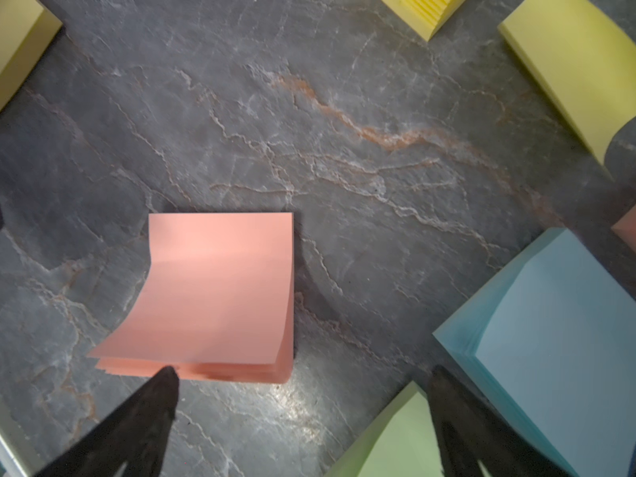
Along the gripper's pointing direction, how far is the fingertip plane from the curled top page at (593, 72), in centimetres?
Around 8.5 centimetres

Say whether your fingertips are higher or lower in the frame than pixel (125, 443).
Higher

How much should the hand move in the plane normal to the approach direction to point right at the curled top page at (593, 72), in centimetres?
Right by 14.0 centimetres, up by 9.5 centimetres

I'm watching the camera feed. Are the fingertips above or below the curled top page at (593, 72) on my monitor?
Below

